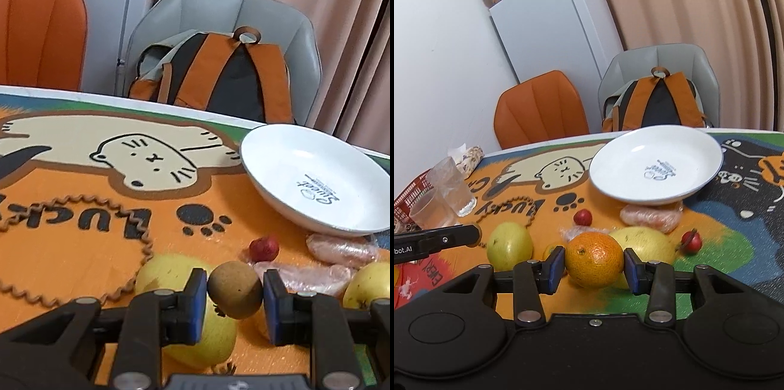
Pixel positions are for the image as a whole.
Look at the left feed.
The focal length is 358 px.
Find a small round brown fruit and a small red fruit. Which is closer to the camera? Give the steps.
Small round brown fruit: pixel (234, 289), depth ≈ 12.9 cm
Small red fruit: pixel (265, 248), depth ≈ 30.9 cm
Compare the depths: 12.9 < 30.9
Closer: small round brown fruit
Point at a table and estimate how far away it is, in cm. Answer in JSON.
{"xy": [58, 237], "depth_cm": 27.9}
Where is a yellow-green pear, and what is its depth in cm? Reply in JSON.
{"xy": [214, 341], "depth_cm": 20.2}
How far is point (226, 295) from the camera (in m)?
0.129
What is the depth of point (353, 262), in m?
0.330
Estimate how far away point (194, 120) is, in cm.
50.7
